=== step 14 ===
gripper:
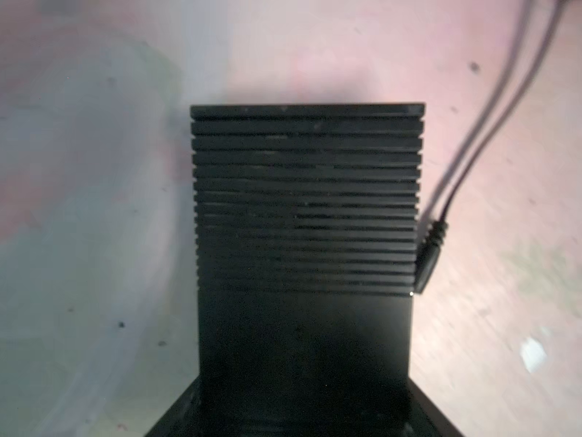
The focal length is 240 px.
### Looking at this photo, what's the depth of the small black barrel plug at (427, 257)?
about 9.2 centimeters

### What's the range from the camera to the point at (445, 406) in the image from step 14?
about 9.4 centimeters

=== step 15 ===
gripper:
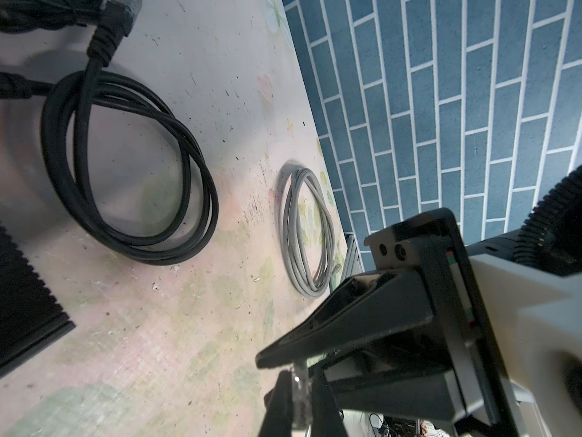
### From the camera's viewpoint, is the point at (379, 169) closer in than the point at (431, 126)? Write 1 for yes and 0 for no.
0

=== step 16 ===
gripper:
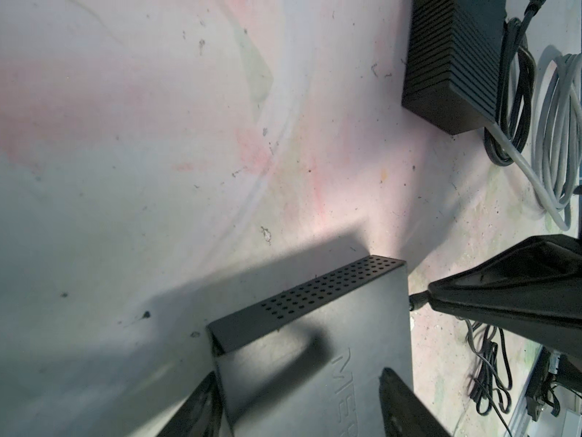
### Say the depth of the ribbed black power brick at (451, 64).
about 13.9 centimeters

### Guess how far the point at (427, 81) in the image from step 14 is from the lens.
about 9.4 centimeters

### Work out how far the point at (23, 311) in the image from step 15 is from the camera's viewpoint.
about 9.2 centimeters

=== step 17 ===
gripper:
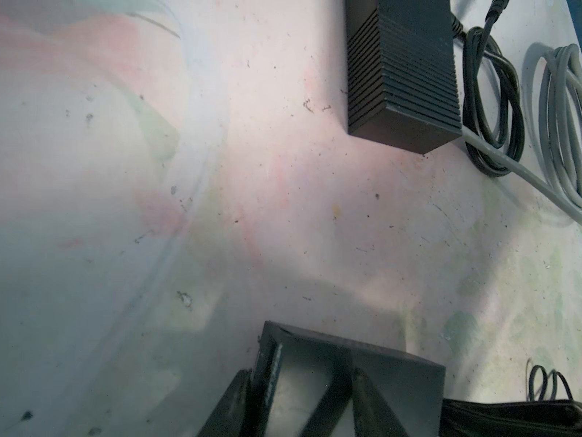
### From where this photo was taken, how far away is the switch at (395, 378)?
about 9.9 centimeters

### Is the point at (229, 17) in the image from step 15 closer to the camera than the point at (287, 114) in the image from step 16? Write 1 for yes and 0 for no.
0

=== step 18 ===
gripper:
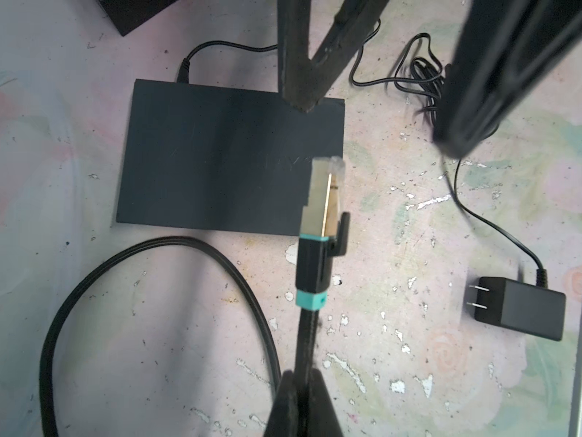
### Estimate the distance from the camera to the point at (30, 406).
about 17.7 centimeters

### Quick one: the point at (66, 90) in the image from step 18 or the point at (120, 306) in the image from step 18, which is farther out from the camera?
the point at (66, 90) in the image from step 18

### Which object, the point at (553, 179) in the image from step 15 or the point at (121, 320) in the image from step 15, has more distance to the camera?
the point at (553, 179) in the image from step 15

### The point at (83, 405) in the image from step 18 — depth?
about 17.7 centimeters

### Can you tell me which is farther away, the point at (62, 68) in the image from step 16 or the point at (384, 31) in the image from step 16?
the point at (384, 31) in the image from step 16

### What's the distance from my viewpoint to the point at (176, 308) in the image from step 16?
about 9.2 centimeters

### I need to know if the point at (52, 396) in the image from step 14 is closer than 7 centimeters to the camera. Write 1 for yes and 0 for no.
0

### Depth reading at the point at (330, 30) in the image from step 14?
about 9.7 centimeters

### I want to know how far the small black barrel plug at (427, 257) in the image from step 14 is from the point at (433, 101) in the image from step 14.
about 5.5 centimeters

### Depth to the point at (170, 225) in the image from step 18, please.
about 17.7 centimeters

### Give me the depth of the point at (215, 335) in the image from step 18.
about 18.7 centimeters

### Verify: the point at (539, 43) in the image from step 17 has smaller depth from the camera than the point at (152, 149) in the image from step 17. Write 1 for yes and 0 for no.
0

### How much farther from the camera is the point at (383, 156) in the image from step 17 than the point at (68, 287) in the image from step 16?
8.3 centimeters

